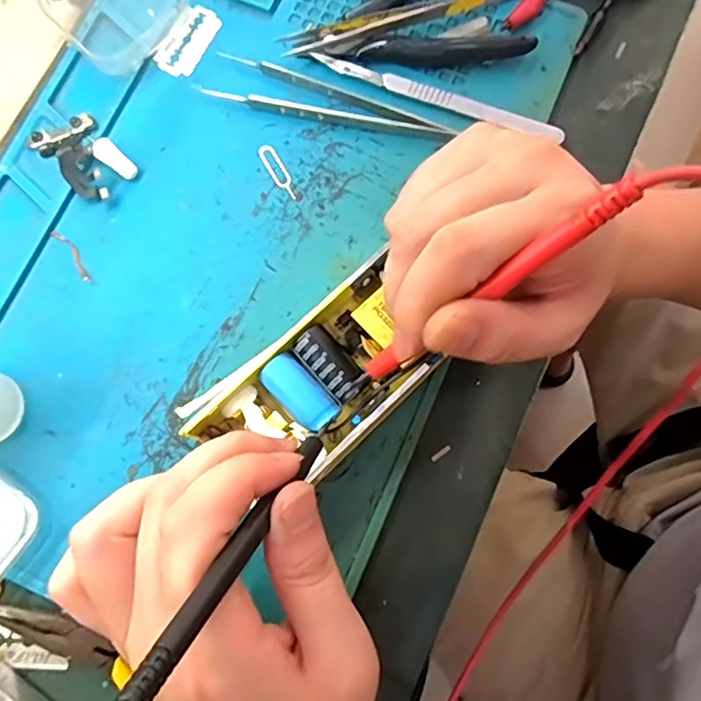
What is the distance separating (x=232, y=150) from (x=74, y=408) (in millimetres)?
151

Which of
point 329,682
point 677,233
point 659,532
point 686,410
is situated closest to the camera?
point 329,682

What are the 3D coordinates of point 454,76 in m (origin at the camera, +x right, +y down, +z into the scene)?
(0.056, -0.146, 0.303)

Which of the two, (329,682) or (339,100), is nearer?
(329,682)

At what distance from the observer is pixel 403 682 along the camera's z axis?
247 millimetres

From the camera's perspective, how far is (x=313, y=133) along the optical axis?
11.70 inches

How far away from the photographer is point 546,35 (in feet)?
1.002

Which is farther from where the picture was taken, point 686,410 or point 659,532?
point 686,410

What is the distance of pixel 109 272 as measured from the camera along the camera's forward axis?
283mm

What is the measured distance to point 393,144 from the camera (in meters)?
0.295

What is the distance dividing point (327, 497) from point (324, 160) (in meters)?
0.169

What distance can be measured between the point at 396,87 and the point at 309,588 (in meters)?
0.244

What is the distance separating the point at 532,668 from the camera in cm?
43.7

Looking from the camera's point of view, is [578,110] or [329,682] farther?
[578,110]

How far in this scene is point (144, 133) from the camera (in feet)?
0.975

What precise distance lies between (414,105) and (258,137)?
0.272 feet

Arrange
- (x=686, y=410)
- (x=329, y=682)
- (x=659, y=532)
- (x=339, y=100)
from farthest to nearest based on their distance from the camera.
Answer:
(x=686, y=410) → (x=659, y=532) → (x=339, y=100) → (x=329, y=682)

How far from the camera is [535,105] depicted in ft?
0.984

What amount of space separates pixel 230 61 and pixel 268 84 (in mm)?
25

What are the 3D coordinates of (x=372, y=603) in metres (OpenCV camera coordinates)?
(0.010, 0.113, 0.253)

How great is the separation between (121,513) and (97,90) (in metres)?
0.229

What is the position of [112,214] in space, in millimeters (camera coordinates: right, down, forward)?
(-120, -69, 287)

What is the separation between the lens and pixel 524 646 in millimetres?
435
